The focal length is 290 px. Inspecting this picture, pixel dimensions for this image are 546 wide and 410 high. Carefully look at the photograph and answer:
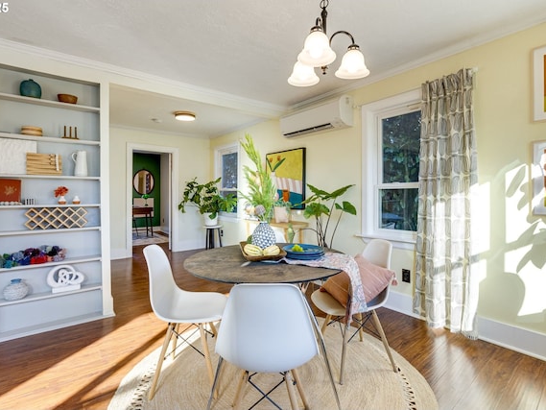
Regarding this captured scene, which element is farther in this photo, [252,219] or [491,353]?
[252,219]

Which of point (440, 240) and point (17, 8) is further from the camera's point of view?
point (440, 240)

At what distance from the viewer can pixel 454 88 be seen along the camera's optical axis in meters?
2.45

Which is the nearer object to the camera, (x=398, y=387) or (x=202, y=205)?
(x=398, y=387)

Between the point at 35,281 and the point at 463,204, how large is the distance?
3849 millimetres

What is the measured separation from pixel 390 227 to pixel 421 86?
144 centimetres

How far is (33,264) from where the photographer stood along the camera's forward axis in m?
2.51

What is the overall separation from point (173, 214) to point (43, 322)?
3.44 metres

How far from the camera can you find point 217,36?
2.31 m

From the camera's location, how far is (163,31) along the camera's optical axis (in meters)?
2.23

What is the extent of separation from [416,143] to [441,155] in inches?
17.5

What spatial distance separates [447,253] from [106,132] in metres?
3.36

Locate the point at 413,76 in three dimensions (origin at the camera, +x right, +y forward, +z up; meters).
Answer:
(1.38, 2.84, 1.26)

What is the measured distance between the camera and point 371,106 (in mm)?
3178

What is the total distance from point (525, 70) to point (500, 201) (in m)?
0.99

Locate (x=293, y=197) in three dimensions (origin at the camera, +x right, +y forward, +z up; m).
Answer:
(0.29, 4.19, 0.11)

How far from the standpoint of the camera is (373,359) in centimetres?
206

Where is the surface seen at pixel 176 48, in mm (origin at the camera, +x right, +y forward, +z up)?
(-839, 2488, 1353)

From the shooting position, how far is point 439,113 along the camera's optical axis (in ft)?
8.27

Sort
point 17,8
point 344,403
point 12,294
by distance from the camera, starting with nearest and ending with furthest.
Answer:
1. point 344,403
2. point 17,8
3. point 12,294

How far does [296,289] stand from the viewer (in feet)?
3.78

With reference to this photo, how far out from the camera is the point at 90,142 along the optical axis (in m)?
2.78

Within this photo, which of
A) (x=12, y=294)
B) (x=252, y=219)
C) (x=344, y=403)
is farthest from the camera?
(x=252, y=219)
